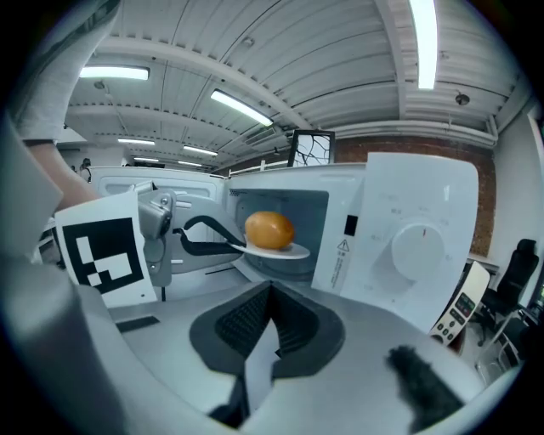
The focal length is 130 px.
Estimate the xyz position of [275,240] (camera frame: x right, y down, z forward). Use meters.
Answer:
(0.004, 0.034, 0.188)

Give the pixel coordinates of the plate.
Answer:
(280, 251)

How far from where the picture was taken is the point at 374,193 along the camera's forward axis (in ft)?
0.285

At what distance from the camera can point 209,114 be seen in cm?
215.5

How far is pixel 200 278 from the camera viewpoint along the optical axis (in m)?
0.281

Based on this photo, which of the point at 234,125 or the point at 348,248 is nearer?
the point at 348,248

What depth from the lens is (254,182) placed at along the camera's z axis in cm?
25.3

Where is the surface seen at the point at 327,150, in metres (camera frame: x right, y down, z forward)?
(0.134, -0.164, 0.280)

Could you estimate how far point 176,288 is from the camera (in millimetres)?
225

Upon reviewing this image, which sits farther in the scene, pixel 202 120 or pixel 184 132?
pixel 184 132

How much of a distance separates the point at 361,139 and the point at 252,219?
9.391ft

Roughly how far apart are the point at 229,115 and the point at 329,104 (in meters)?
1.975

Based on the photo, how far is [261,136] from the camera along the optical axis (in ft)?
8.936

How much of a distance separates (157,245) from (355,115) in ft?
9.580

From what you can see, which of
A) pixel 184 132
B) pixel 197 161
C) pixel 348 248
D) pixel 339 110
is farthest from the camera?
pixel 197 161

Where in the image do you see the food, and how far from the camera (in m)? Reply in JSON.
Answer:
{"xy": [269, 228], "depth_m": 0.188}

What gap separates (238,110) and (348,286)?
243.3 centimetres

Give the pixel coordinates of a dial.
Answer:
(417, 247)

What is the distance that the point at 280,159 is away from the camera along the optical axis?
118.70 inches

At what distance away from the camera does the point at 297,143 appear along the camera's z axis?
0.989 ft
